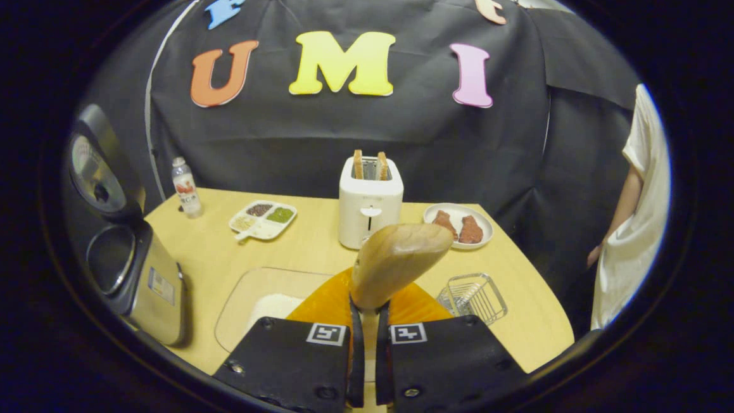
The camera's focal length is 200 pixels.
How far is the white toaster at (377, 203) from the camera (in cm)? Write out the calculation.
True size ≈ 11.6 cm
Opposite edges: (339, 202), (401, 204)
Apparent size = √((401 - 339)² + (204 - 202)²) = 62 px
Depth = focal length · true size / apparent size = 200 · 11.6 / 62 = 37.4 cm
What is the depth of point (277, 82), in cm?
55.1
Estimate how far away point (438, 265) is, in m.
0.381
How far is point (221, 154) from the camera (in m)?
0.620
